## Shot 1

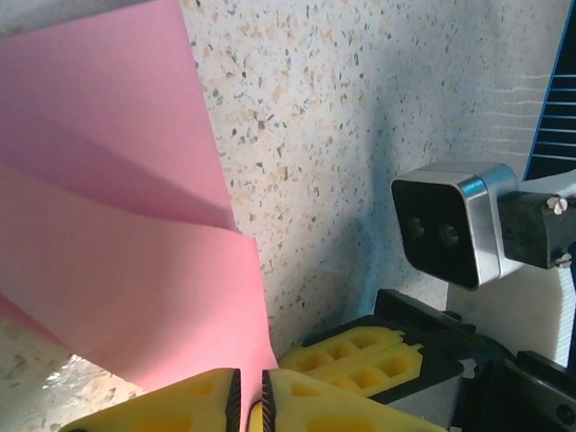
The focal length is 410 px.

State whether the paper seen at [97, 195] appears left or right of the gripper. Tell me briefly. Left.
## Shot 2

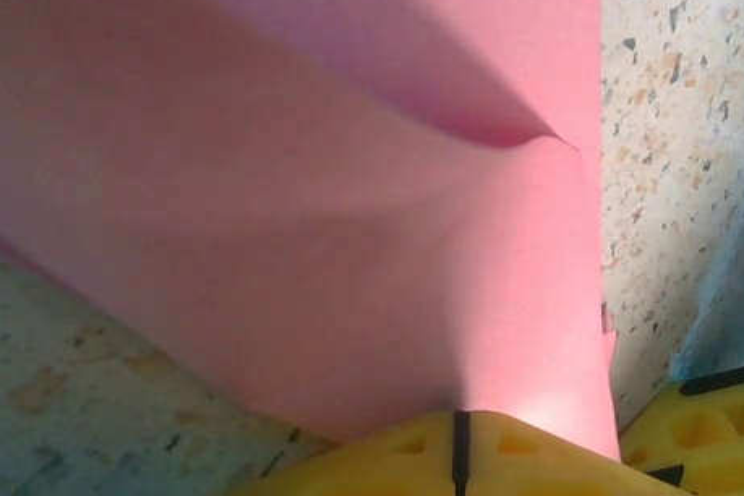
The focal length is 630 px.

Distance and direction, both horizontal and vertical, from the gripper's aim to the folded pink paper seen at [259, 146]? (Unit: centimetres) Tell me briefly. 2cm to the left and 5cm up.
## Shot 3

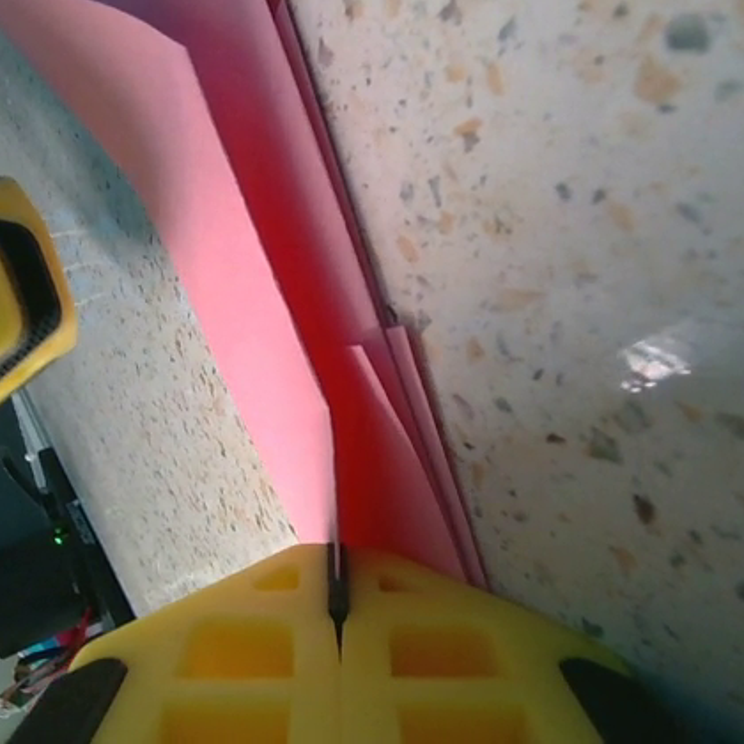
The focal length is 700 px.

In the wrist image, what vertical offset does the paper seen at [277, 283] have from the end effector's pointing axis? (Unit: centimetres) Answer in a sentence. That's 4cm up, gripper frame.
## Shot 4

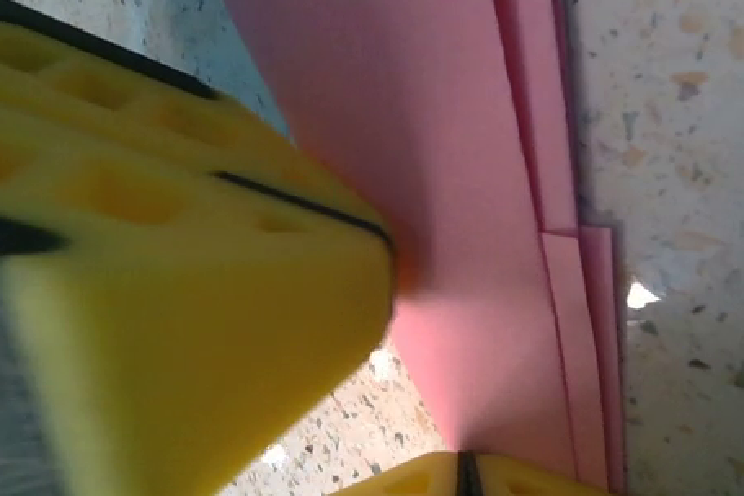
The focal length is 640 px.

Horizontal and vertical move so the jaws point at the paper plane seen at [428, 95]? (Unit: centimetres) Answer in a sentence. I'd say 1cm to the left and 5cm up.
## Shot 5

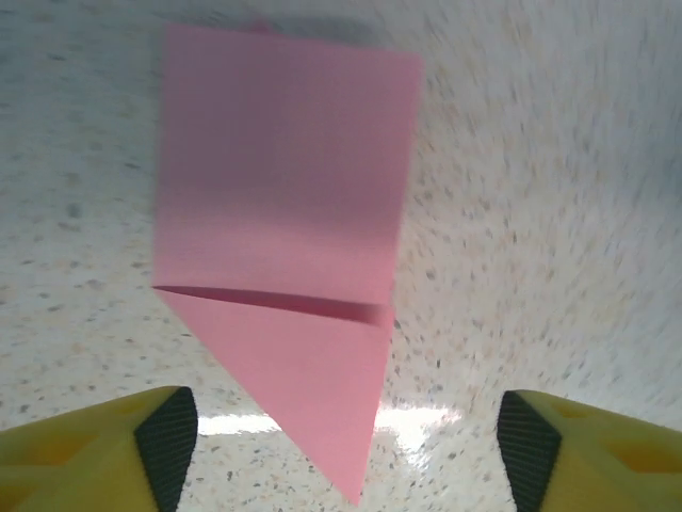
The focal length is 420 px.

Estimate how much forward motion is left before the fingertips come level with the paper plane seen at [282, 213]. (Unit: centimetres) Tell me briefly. Around 9cm to go.
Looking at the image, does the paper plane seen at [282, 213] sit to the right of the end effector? nope
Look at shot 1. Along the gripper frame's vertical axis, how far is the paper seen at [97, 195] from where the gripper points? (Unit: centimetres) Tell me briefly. A correction of 4cm up.
